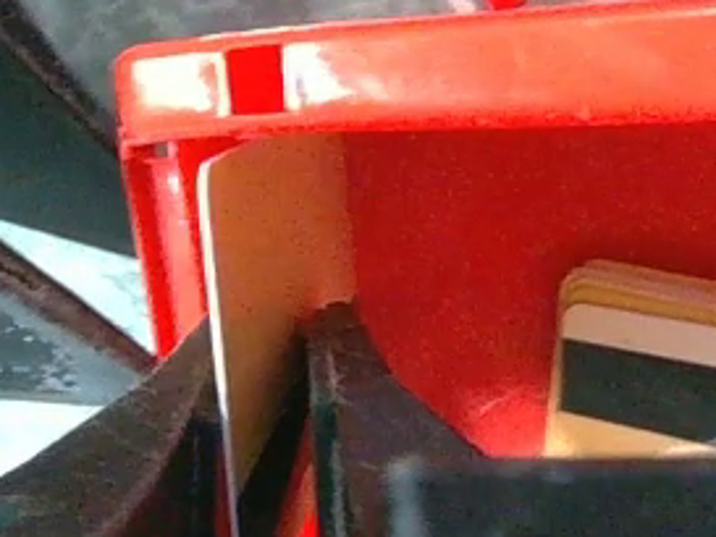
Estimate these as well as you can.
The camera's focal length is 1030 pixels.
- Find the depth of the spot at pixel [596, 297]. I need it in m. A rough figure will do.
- 0.16 meters
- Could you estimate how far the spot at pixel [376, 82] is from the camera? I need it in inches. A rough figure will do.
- 4 inches
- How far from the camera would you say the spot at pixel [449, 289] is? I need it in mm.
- 181 millimeters
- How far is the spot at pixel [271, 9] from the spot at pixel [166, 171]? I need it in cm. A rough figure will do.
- 5 centimeters
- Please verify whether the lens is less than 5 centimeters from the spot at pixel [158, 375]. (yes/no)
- no
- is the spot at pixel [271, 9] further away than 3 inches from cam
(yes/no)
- yes
